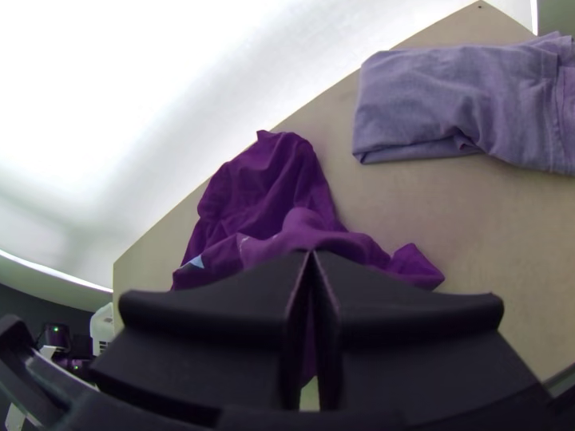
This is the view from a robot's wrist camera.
Measured from the camera, the spot at pixel (406, 172) is 11.7 inches away.
Judging by eye, the t-shirt at pixel (271, 183) is 15.0 inches from the camera.
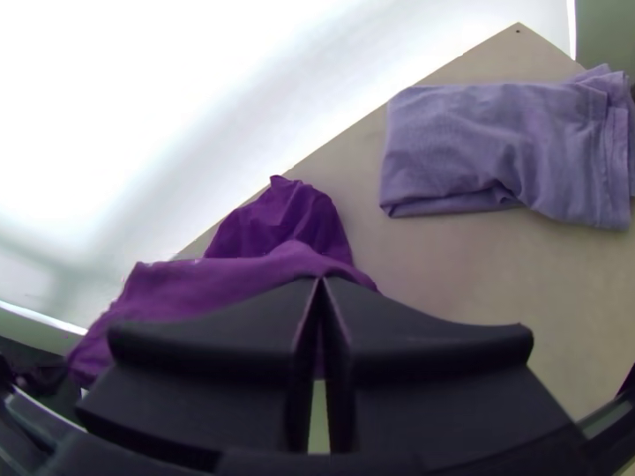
Measured from the camera, the spot at pixel (568, 240) is 8.6 inches away.
Judging by eye, the folded blue-grey cloth at pixel (506, 145) is 9.4 inches from the camera.
